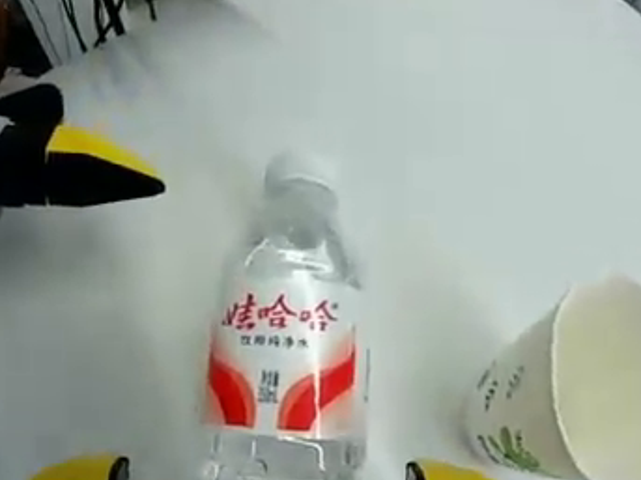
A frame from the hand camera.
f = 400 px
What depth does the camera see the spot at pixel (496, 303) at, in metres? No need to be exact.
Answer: 0.18
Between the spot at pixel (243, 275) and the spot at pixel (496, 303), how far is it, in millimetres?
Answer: 129
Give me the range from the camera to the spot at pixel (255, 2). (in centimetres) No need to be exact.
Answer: 32
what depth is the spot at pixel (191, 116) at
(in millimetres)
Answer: 233
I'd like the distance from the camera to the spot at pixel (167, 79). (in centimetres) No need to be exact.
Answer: 25
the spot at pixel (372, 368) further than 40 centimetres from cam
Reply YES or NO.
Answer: NO
